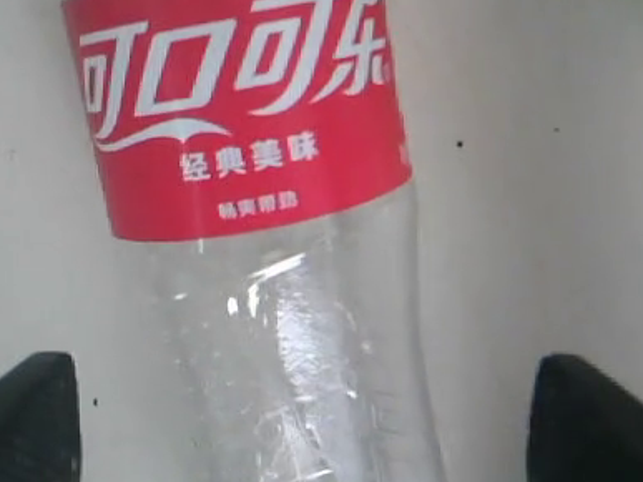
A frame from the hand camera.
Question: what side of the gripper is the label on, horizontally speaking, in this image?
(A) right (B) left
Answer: (B)

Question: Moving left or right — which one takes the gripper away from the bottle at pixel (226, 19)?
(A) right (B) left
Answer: (A)

